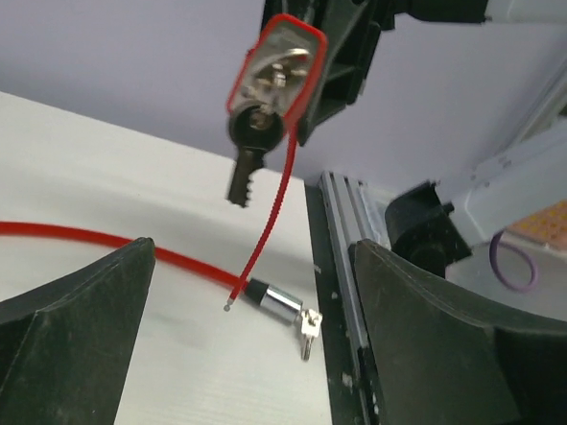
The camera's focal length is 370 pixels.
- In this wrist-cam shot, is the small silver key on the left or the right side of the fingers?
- right
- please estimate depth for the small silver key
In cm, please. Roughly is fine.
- 38 cm
